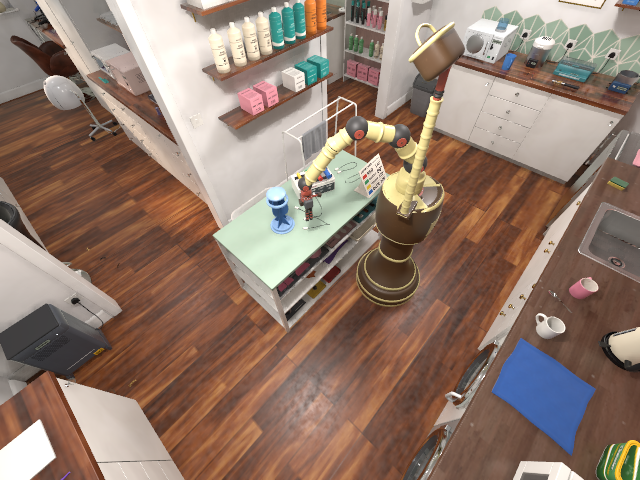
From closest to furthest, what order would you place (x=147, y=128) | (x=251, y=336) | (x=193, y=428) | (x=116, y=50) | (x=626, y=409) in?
(x=626, y=409), (x=193, y=428), (x=251, y=336), (x=147, y=128), (x=116, y=50)

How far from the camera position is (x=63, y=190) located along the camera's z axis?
351.4 centimetres

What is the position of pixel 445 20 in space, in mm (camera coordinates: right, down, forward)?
(1535, -2685, 3576)

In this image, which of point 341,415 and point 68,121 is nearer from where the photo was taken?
point 341,415

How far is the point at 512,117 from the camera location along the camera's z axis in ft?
10.443

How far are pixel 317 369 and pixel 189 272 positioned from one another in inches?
59.03

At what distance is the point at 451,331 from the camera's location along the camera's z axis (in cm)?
236.5

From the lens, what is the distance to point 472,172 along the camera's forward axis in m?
3.468

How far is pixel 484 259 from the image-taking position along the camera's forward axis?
2.754 m

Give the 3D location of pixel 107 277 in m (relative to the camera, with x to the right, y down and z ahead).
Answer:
(-2.015, 0.356, 2.772)

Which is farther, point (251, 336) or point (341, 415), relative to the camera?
point (251, 336)

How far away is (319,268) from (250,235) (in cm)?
63.8

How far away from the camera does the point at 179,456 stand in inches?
76.20

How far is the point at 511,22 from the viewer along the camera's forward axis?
10.391 feet

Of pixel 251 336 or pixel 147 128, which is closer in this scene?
pixel 251 336

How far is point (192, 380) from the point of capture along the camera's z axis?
221.0 centimetres

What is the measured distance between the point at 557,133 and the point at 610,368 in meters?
2.602

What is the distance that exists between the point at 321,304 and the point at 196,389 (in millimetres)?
1142

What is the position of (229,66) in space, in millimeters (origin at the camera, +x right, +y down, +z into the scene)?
(-594, -1139, 1918)

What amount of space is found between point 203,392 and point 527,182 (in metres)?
3.874

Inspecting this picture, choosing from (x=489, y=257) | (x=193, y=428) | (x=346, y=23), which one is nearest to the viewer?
(x=193, y=428)

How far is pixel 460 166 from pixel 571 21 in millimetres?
1611

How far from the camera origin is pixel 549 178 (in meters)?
3.366
